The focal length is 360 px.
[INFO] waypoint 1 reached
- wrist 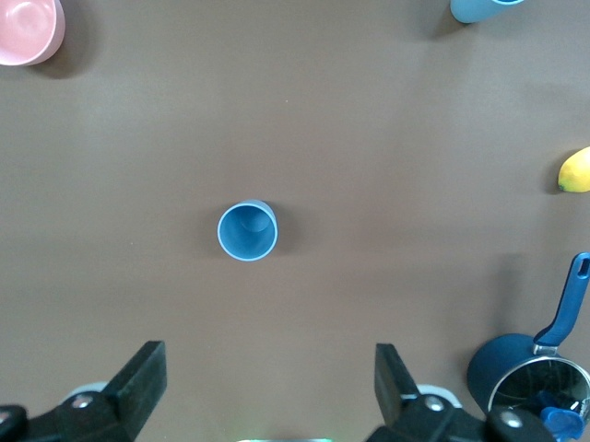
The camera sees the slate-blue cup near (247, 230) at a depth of 22.3 in.
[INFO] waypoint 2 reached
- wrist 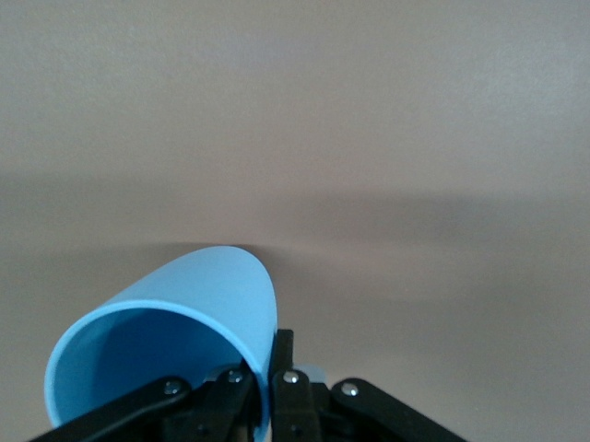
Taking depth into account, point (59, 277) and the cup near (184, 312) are 6.1 in apart.
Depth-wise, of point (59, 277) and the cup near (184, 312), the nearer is the cup near (184, 312).
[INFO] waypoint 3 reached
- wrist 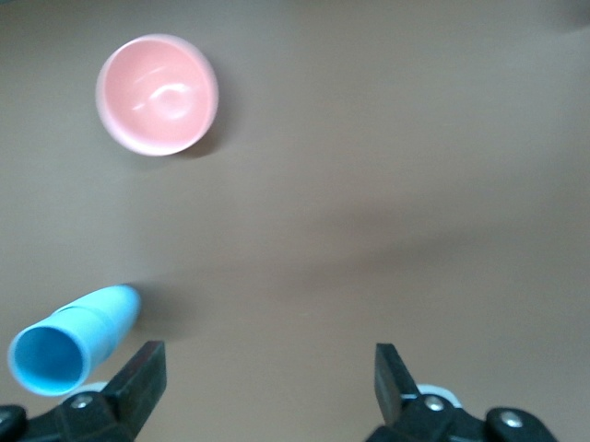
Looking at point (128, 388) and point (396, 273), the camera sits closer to point (128, 388).
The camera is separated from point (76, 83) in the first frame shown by 20.6 in.
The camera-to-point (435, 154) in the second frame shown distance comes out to 8.2 in.
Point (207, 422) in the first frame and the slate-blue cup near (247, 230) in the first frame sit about 14.6 in from each other.
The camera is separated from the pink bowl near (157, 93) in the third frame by 18.1 in.
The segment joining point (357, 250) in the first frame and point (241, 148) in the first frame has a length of 9.6 in.
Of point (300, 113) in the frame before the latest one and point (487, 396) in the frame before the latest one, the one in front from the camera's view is point (300, 113) in the frame before the latest one.
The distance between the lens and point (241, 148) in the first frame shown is 21.5 in.
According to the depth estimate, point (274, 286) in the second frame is 8.9 in from the camera.
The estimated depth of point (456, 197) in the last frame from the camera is 19.6 in.
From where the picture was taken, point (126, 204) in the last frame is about 19.1 in away.
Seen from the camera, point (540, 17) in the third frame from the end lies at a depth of 20.3 in.
